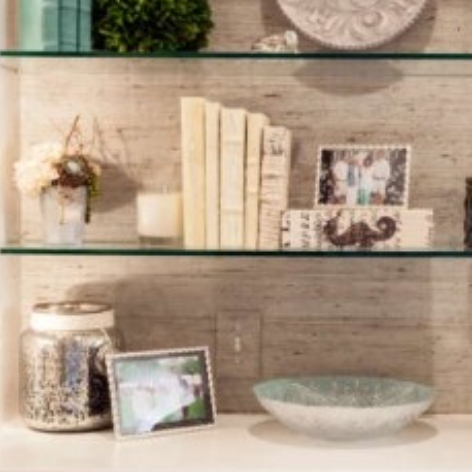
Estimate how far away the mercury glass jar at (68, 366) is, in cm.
254.9
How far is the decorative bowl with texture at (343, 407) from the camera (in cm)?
252.7
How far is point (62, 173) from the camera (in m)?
2.529
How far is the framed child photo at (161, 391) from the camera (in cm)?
254.5
